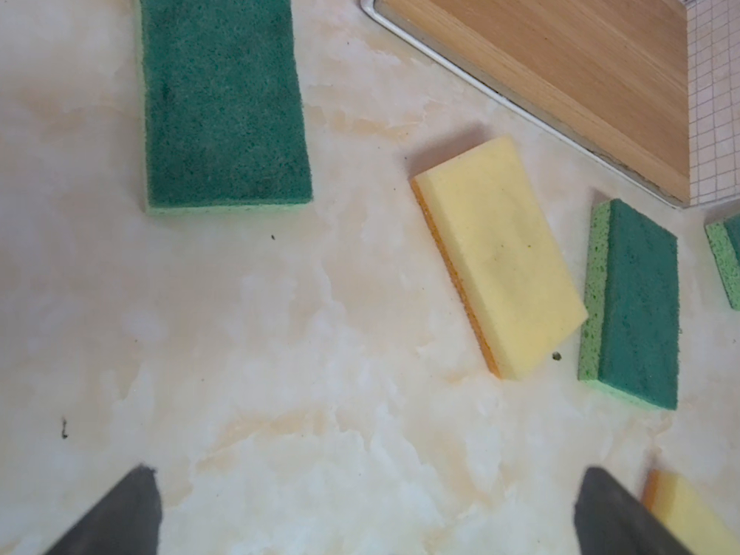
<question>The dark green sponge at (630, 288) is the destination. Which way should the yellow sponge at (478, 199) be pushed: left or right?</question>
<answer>right</answer>
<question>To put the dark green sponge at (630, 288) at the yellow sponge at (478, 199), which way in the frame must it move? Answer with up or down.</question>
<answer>up</answer>
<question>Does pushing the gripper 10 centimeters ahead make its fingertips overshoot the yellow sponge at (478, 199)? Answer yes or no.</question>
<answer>no</answer>
